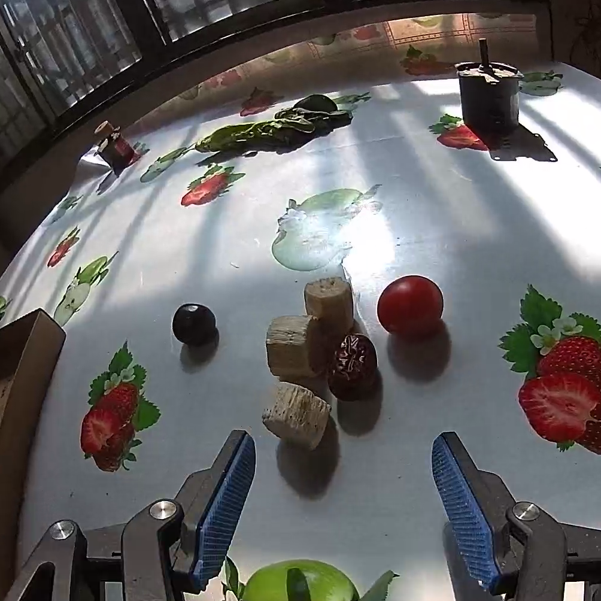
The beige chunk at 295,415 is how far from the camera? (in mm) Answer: 143 mm
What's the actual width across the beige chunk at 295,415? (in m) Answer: 0.024 m
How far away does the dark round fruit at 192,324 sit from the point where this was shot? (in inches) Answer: 7.9 in
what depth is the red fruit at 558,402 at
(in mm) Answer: 139 mm
